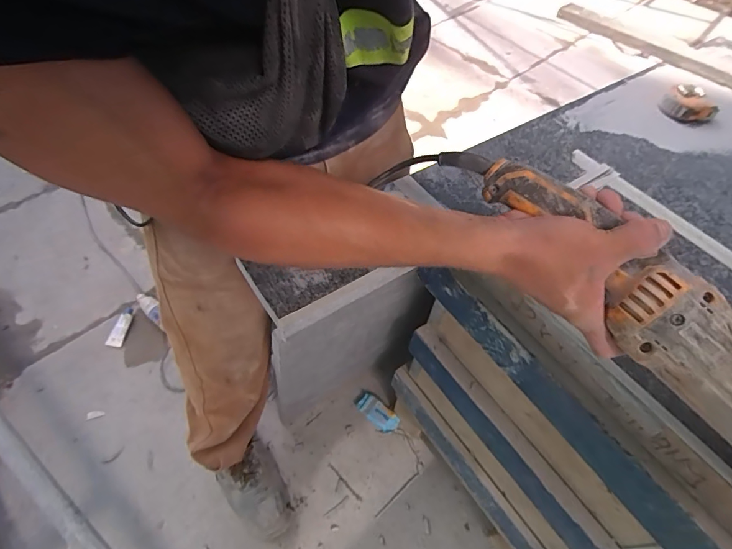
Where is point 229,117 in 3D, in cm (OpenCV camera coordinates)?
(-9.5, -11.0, 29.7)

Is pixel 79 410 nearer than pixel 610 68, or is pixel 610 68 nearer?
pixel 79 410

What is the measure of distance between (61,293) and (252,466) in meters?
0.735

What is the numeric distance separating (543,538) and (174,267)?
719mm

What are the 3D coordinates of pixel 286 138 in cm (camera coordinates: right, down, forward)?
(-5.7, -9.7, 30.3)

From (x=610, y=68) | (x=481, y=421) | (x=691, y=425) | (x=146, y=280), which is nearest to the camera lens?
(x=691, y=425)

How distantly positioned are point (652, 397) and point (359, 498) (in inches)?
30.43

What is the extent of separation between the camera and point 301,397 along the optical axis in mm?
855

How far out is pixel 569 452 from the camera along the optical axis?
561 mm

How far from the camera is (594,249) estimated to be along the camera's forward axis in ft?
0.912

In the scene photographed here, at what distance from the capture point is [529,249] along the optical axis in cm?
29.2

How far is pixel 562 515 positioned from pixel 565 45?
2.383 meters

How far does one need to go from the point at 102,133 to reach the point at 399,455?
969 millimetres

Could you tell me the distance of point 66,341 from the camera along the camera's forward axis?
3.649ft

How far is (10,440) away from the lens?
823mm

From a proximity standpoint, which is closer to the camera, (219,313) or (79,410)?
(219,313)

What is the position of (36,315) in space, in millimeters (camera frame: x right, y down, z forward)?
(-870, 107, 1125)

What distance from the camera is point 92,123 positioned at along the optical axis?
0.726ft

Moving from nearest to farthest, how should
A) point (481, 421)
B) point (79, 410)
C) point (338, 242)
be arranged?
point (338, 242) → point (481, 421) → point (79, 410)

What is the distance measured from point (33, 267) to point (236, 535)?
0.916 m

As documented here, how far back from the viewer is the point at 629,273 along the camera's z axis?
11.57 inches

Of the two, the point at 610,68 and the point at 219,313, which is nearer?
the point at 219,313

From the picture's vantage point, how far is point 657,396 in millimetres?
351
